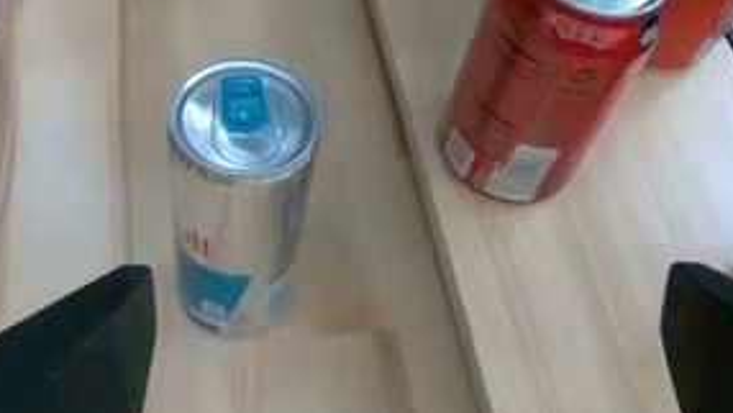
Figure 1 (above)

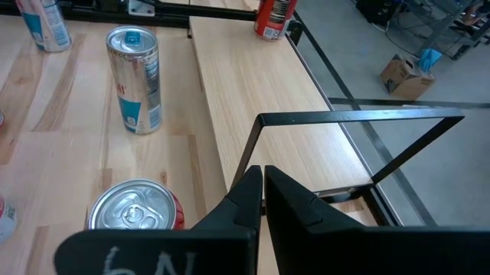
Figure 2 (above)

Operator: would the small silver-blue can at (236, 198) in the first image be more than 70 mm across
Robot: no
